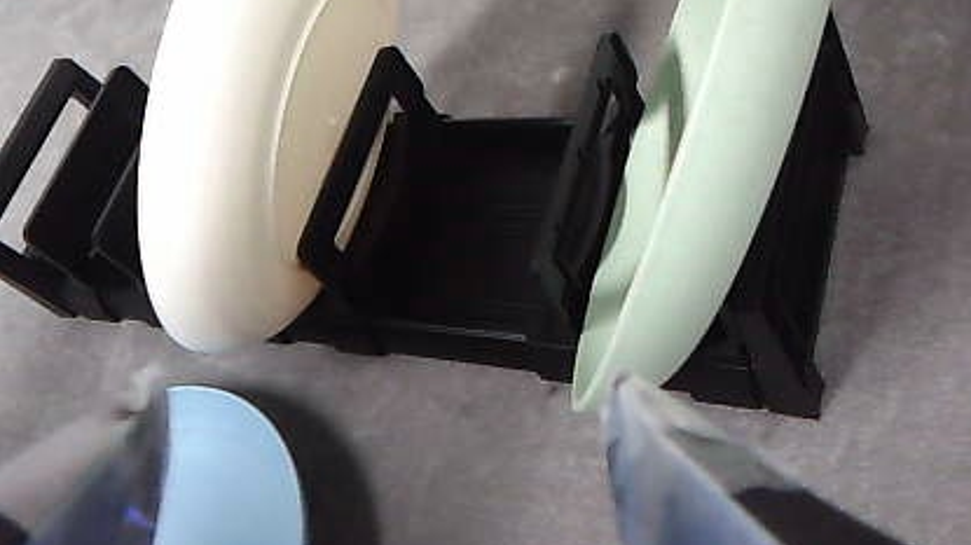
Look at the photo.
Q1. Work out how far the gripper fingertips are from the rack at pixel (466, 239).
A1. 33.0 cm

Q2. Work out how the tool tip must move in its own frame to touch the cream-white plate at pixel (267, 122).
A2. left: 4.0 cm, down: 3.0 cm and forward: 22.0 cm

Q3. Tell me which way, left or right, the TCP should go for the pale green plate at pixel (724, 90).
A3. right

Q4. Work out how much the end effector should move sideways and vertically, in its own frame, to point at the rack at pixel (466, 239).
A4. right: 3.4 cm and down: 11.1 cm

